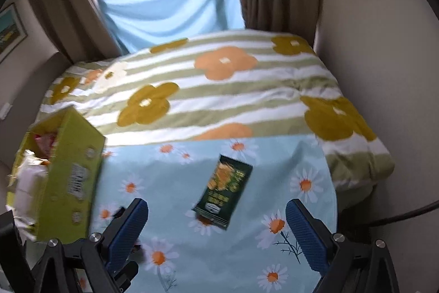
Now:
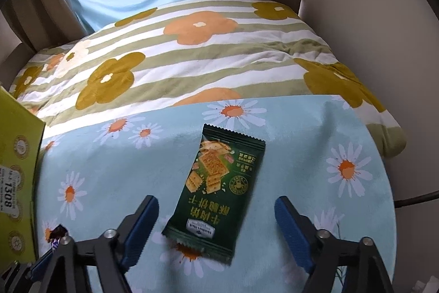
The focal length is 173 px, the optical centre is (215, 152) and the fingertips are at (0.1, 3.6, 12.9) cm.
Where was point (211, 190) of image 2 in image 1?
[220, 189]
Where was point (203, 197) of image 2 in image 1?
[215, 191]
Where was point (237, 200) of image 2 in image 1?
[233, 195]
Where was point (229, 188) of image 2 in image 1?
[229, 188]
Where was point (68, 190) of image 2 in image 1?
[130, 185]
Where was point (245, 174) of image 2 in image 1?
[239, 182]
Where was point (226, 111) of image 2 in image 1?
[234, 146]
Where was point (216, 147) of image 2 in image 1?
[225, 167]
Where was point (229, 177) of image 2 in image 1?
[230, 183]
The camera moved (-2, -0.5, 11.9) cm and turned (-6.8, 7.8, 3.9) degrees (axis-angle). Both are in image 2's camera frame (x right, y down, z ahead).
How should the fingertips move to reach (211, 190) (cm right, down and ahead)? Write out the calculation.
In image 1: (220, 189)
Lens distortion: small
Corrected for the turn = (220, 189) rotated by (6.8, -7.8, -3.9) degrees = (198, 168)
Parallax in y = 168 − 190 = -22 px
Pixels from centre = 168 − 152 = 16 px
Depth = (focal length × move down − pixels from centre × move ahead) ÷ parallax = (173 × (-0.5) − 16 × 11.9) ÷ (-22) = (-86.5 − 190.4) ÷ (-22) = -276.9 ÷ (-22) = 12.6 cm
Right of the camera = (x − centre x) × depth ÷ focal length = (211 − 215) × 12.6 ÷ 173 = -0.3 cm
Down from the camera = (y − centre y) × depth ÷ focal length = (190 − 152) × 12.6 ÷ 173 = 2.8 cm
From the fingertips = (right, down, depth) − fingertips = (-0.3, 2.8, 12.6) − (0.1, 3.6, 12.9) = (-0.4, -0.8, -0.3) cm
If I closed now, would that point be between the fingertips? yes
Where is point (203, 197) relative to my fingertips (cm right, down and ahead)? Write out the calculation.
In image 1: (215, 191)
Lens distortion: small
Corrected for the turn = (215, 191) rotated by (6.8, -7.8, -3.9) degrees = (193, 171)
Parallax in y = 171 − 197 = -26 px
Pixels from centre = 171 − 152 = 19 px
Depth = (focal length × move down − pixels from centre × move ahead) ÷ parallax = (173 × (-0.5) − 19 × 11.9) ÷ (-26) = (-86.5 − 226.1) ÷ (-26) = -312.6 ÷ (-26) = 12.0 cm
Right of the camera = (x − centre x) × depth ÷ focal length = (203 − 215) × 12.0 ÷ 173 = -0.8 cm
Down from the camera = (y − centre y) × depth ÷ focal length = (197 − 152) × 12.0 ÷ 173 = 3.1 cm
From the fingertips = (right, down, depth) − fingertips = (-0.8, 3.1, 12.0) − (0.1, 3.6, 12.9) = (-0.9, -0.5, -0.9) cm
If I closed now, would that point be between the fingertips? yes
